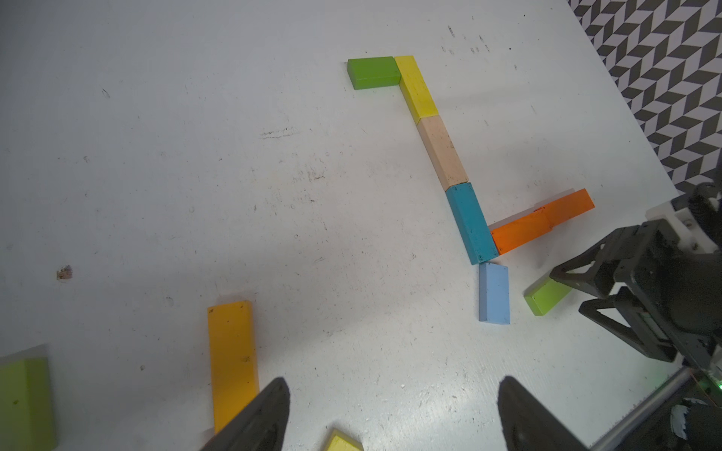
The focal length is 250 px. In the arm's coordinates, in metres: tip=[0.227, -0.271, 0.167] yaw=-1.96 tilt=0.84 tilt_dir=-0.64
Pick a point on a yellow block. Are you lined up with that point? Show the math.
Yellow block: pixel (234, 363)
Spot straight below the gripper: (338, 355)
Error right in the image ≈ -0.083 m
Error up in the image ≈ -0.003 m
Image right, in the arm's axes = (cos(yaw), sin(yaw)) = (cos(-1.96), sin(-1.96)) = (-0.379, -0.925)
Image up, in the arm's axes = (-sin(yaw), cos(yaw)) = (0.925, -0.379)
Move = error right × image right + error up × image up = -0.083 × (-0.379, -0.925) + (-0.003) × (0.925, -0.379) = (0.029, 0.078) m
New position = tip + move = (0.227, -0.271) + (0.029, 0.078) = (0.256, -0.193) m
Length of the move = √(0.029² + 0.078²) = 0.083 m
Lined up (within 0.02 m)? 0.083 ≥ 0.02, so no
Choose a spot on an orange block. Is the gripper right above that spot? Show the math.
Orange block: pixel (515, 233)
Spot straight below the gripper: (338, 355)
Error right in the image ≈ 0.204 m
Error up in the image ≈ 0.125 m
Image right, in the arm's axes = (cos(yaw), sin(yaw)) = (cos(-1.96), sin(-1.96)) = (-0.379, -0.925)
Image up, in the arm's axes = (-sin(yaw), cos(yaw)) = (0.925, -0.379)
Move = error right × image right + error up × image up = 0.204 × (-0.379, -0.925) + 0.125 × (0.925, -0.379) = (0.038, -0.236) m
New position = tip + move = (0.227, -0.271) + (0.038, -0.236) = (0.265, -0.507) m
Length of the move = √(0.038² + (-0.236)²) = 0.239 m
Lined up (within 0.02 m)? 0.239 ≥ 0.02, so no
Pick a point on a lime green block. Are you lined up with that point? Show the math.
Lime green block: pixel (545, 296)
Spot straight below the gripper: (338, 355)
Error right in the image ≈ 0.231 m
Error up in the image ≈ 0.055 m
Image right, in the arm's axes = (cos(yaw), sin(yaw)) = (cos(-1.96), sin(-1.96)) = (-0.379, -0.925)
Image up, in the arm's axes = (-sin(yaw), cos(yaw)) = (0.925, -0.379)
Move = error right × image right + error up × image up = 0.231 × (-0.379, -0.925) + 0.055 × (0.925, -0.379) = (-0.037, -0.235) m
New position = tip + move = (0.227, -0.271) + (-0.037, -0.235) = (0.190, -0.506) m
Length of the move = √((-0.037)² + (-0.235)²) = 0.238 m
Lined up (within 0.02 m)? 0.238 ≥ 0.02, so no
